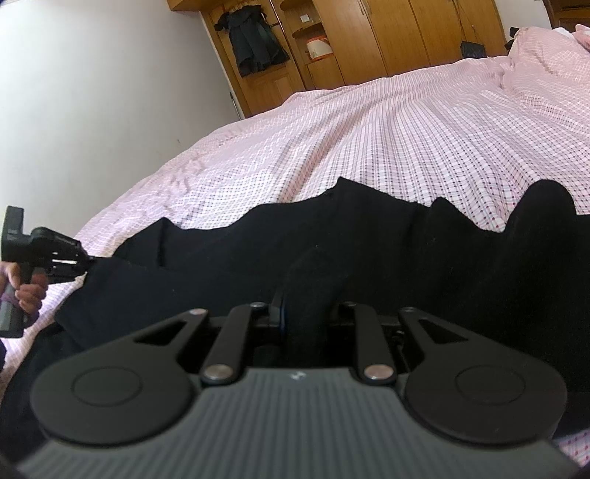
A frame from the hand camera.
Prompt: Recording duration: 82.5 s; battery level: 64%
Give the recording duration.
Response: 82.5 s

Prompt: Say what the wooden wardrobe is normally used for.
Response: storing clothes

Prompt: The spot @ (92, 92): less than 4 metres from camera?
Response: yes

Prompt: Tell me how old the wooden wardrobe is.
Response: can't tell from the photo

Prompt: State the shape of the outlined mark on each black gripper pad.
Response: oval

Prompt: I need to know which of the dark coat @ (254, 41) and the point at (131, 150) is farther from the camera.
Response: The dark coat @ (254, 41) is farther.

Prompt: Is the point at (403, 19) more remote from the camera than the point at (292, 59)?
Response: no

